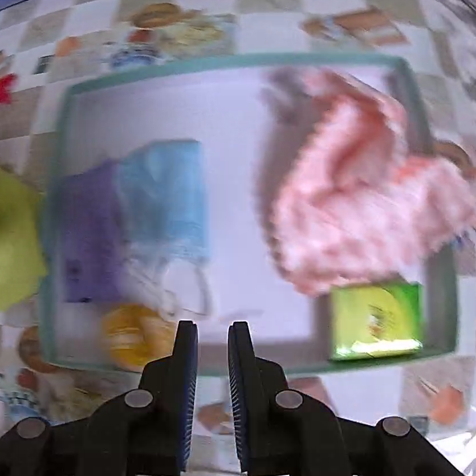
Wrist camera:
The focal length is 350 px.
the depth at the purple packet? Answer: I'd say 24.4 cm.
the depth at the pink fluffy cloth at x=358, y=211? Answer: I'd say 21.8 cm.
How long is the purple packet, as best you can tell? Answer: I make the purple packet about 9.7 cm.
